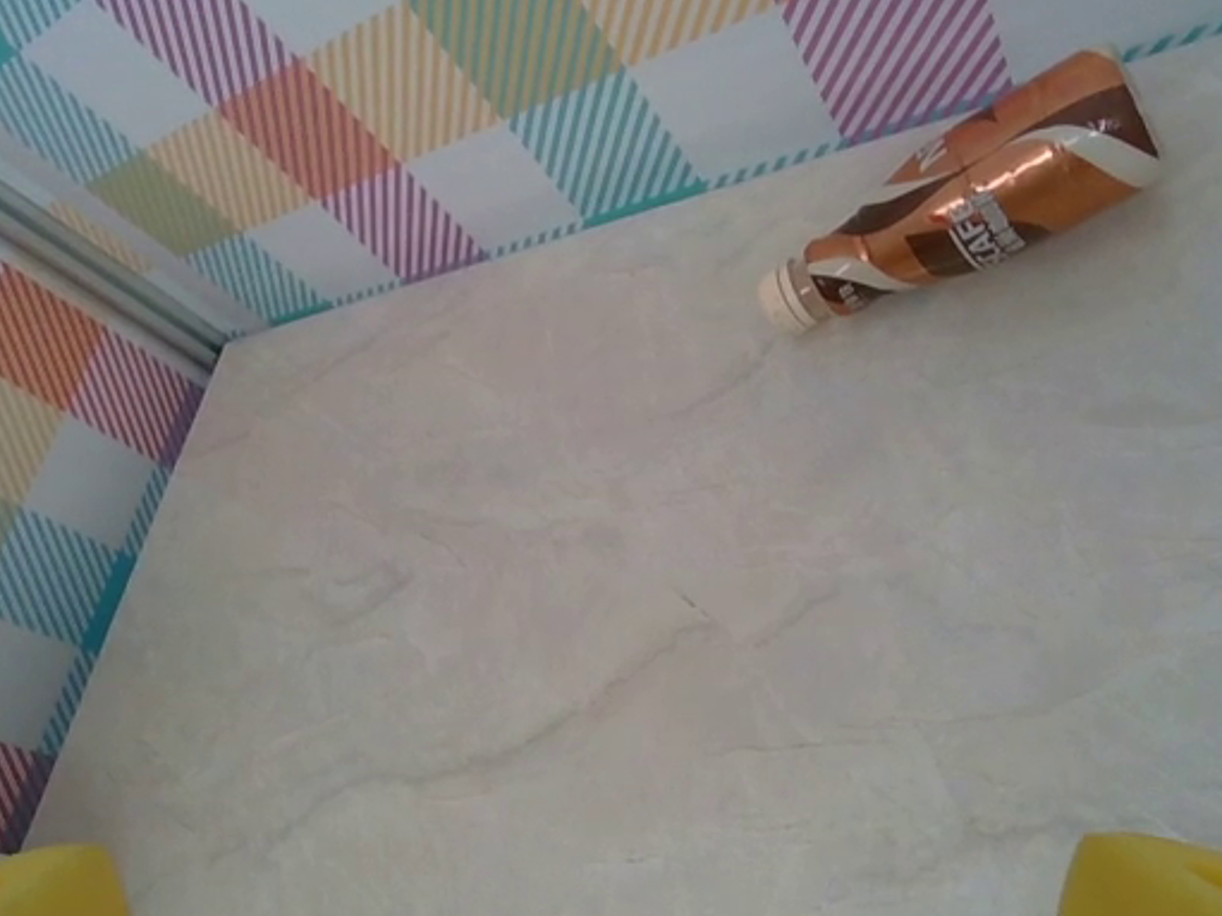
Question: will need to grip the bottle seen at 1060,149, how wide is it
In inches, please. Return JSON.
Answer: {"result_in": 2.2}

